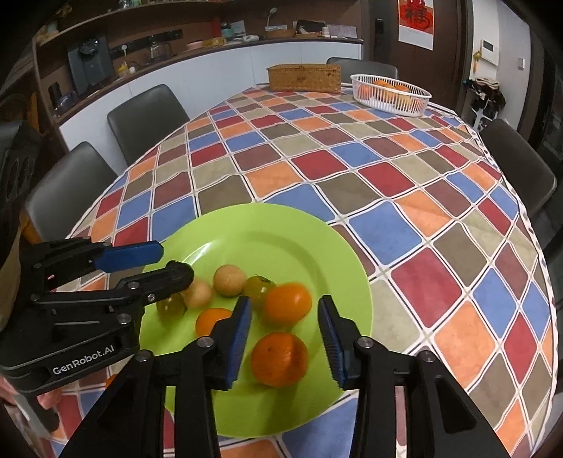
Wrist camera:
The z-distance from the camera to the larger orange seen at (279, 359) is 12.1 centimetres.
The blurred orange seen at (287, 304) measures 3.8 centimetres across.
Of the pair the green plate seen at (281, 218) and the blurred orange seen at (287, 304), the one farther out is the green plate.
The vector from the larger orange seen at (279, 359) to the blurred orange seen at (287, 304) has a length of 4.1 centimetres.
